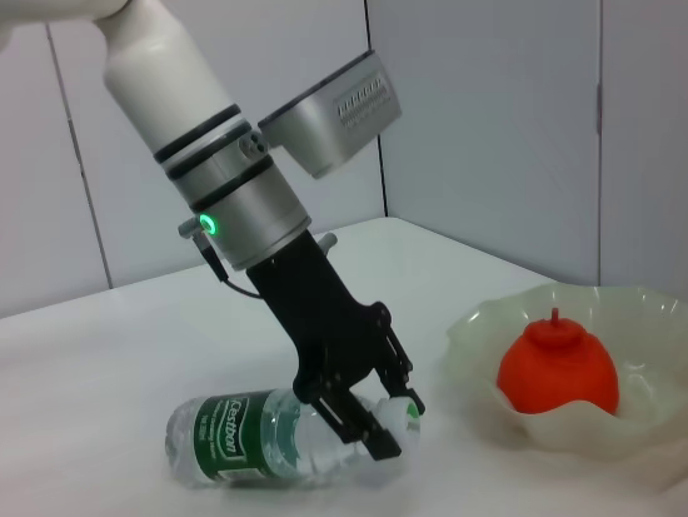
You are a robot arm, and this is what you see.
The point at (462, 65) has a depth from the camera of 873 millimeters.
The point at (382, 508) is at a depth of 504 millimeters.
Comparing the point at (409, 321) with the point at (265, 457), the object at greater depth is the point at (409, 321).
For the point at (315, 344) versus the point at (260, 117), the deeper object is the point at (260, 117).
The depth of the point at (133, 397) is 682 millimeters.
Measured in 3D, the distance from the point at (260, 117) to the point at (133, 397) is 440 millimeters.
